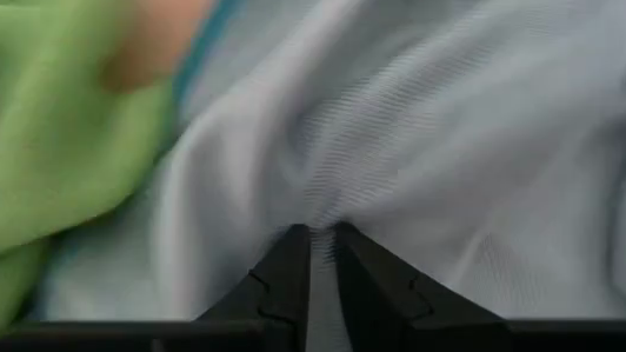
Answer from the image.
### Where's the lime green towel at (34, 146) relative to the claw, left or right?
Left

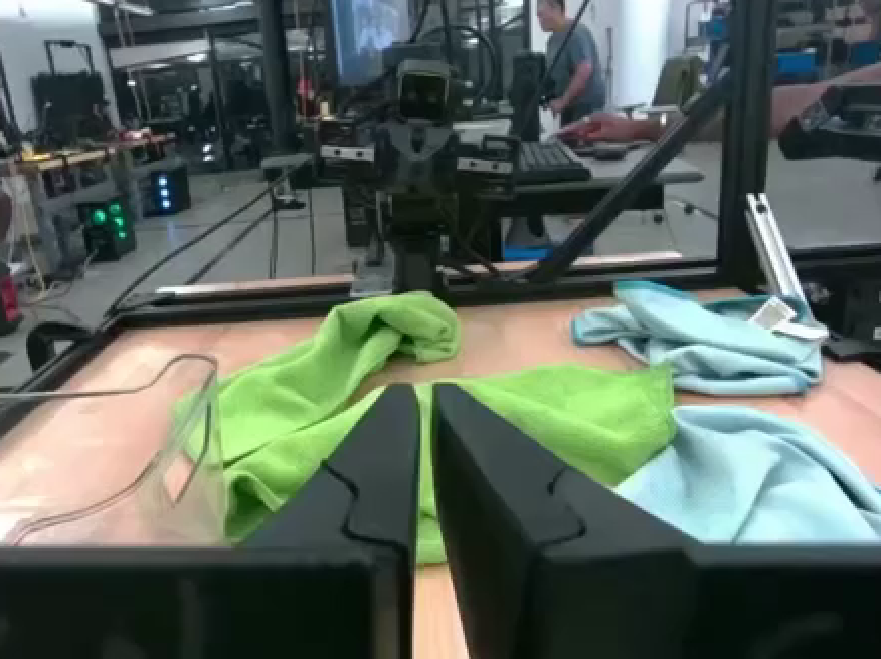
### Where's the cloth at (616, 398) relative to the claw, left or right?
Right

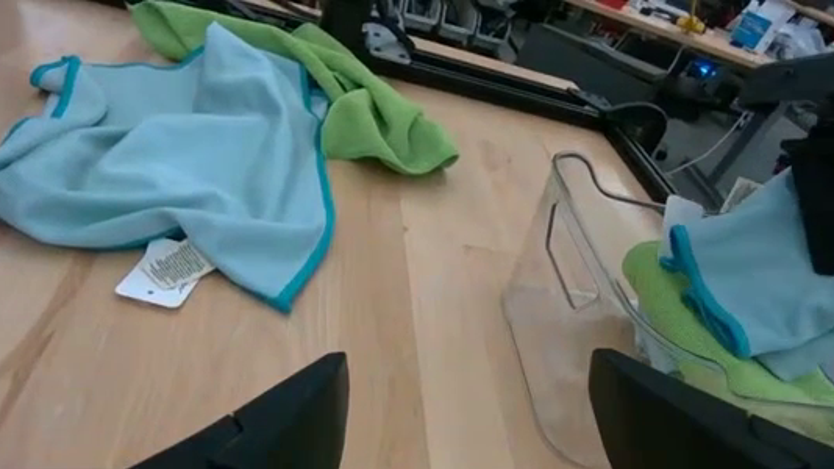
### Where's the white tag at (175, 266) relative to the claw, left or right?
Left

